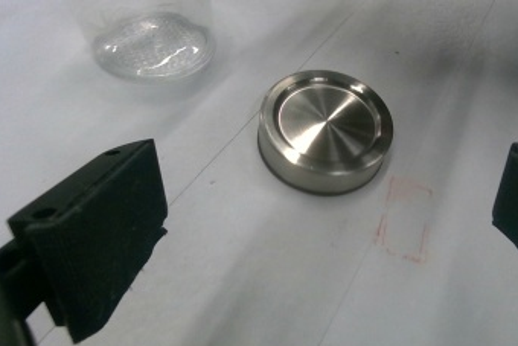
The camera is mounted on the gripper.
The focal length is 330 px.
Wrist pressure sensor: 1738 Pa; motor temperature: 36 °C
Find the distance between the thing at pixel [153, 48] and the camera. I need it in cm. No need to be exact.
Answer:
It's 21 centimeters away.
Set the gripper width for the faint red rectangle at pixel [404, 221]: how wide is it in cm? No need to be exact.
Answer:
My estimate is 2 centimeters.
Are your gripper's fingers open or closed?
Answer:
My gripper's fingers are wide open.
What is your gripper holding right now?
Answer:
My gripper isn't holding anything.
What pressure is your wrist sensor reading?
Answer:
My wrist pressure sensor reads 1738 Pa.
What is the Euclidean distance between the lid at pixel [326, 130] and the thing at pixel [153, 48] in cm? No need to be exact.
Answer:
Roughly 13 centimeters.
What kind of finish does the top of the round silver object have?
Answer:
shiny brushed metal
